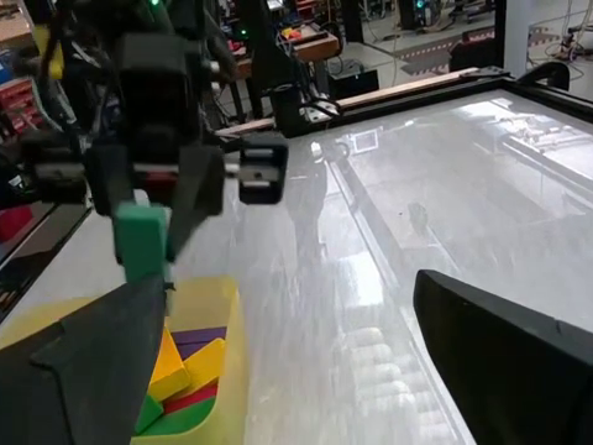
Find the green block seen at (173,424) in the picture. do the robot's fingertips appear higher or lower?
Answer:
Higher
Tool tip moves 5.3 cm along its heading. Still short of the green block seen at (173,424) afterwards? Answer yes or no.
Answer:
Yes
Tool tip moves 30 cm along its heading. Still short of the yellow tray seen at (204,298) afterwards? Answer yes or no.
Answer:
No
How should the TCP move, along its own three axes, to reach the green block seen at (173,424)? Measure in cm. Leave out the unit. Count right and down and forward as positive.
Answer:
-5.4, 13.4, 8.2
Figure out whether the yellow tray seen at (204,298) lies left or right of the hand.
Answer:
left
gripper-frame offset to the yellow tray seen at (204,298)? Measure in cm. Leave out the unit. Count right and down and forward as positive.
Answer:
-4.4, 10.4, 17.0
